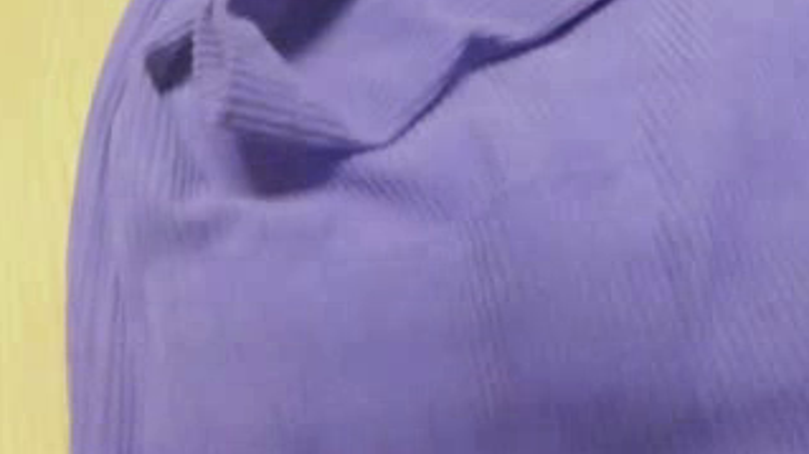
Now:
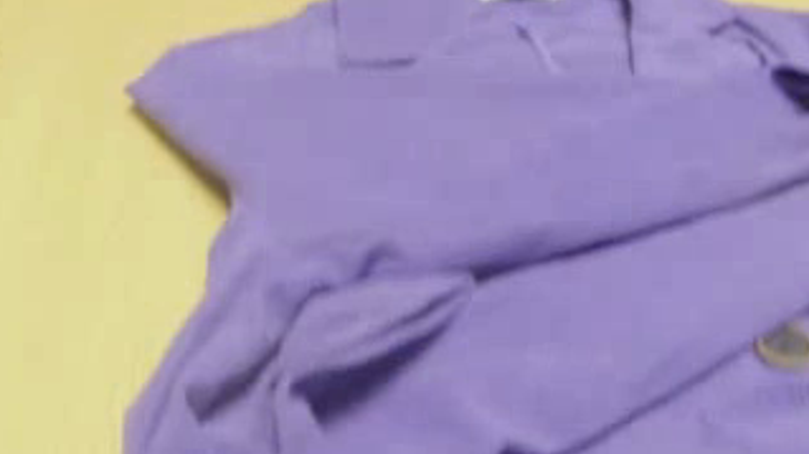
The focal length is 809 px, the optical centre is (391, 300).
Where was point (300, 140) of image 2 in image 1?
out of view
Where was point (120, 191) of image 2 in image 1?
out of view
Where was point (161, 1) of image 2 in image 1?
out of view
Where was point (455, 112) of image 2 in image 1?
out of view
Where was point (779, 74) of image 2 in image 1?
out of view
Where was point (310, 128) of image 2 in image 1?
out of view
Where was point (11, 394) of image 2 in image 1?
out of view
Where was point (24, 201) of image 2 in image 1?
out of view
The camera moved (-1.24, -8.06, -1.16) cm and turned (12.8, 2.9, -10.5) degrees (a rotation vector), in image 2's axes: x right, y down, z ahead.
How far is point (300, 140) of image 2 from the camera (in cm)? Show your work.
In image 1: out of view, so can't triangulate
Estimated depth ≈ 35.9 cm
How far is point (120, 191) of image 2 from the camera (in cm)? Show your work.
In image 1: out of view, so can't triangulate
Estimated depth ≈ 36.9 cm
